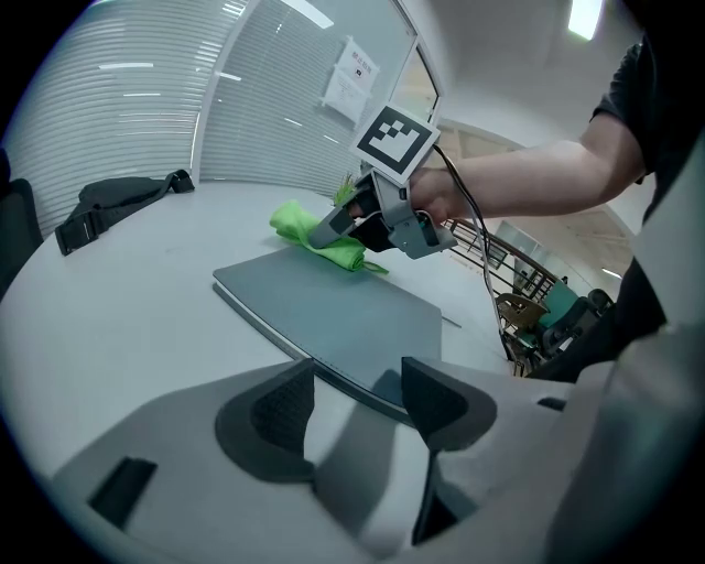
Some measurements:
Tell me: the point at column 380, row 390 or the notebook located at column 329, row 315, which is nearer the camera? Answer in a sentence. Answer: Measured from the camera, the closer of the point at column 380, row 390 and the notebook located at column 329, row 315 is the point at column 380, row 390.
How long would a straight line from the notebook located at column 329, row 315 to the cloth located at column 295, row 223 be? Answer in a sentence. Answer: The actual distance between the notebook located at column 329, row 315 and the cloth located at column 295, row 223 is close to 13.9 cm.
Camera distance of the point at column 440, row 239? Answer in a sentence. Answer: The distance between the lens and the point at column 440, row 239 is 17.1 cm.
Could you check which is nearer to the camera, the cloth located at column 295, row 223 or the point at column 255, row 320? Answer in a sentence. Answer: Checking the cloth located at column 295, row 223 against the point at column 255, row 320, the one with less depth is the point at column 255, row 320.
Need the farther of the point at column 447, row 147 and the point at column 224, row 167 from the camera. Answer in a sentence. Answer: Between the point at column 447, row 147 and the point at column 224, row 167, the object deeper in the scene is the point at column 447, row 147.
What's the length of the vector from the point at column 392, row 228 to the point at column 440, row 239? Answer in a sentence. Answer: The Euclidean distance from the point at column 392, row 228 to the point at column 440, row 239 measures 5.6 cm.
Tell me if the point at column 392, row 228 is nearer to the camera than 10 cm. Answer yes or no. Answer: no
Give the depth of the point at column 291, row 264 relative to the camera. Answer in a sentence. Answer: The camera depth at the point at column 291, row 264 is 18.2 cm.
